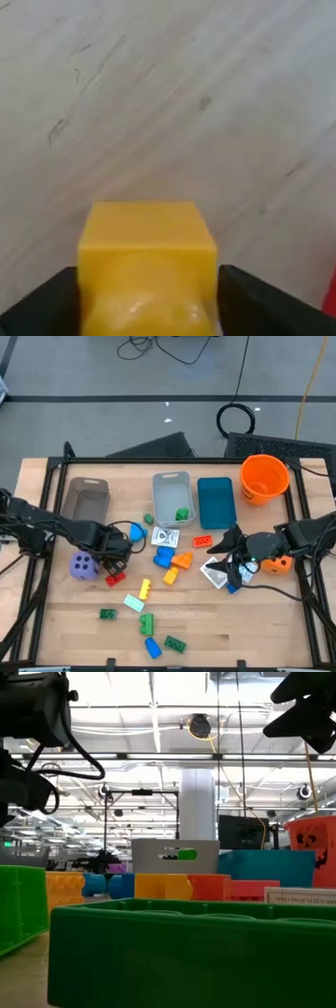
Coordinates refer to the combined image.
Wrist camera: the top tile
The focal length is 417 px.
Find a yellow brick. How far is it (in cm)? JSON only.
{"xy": [145, 297], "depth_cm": 8.0}
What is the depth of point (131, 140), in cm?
12.1
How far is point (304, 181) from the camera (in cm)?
12.1
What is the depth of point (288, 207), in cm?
12.4
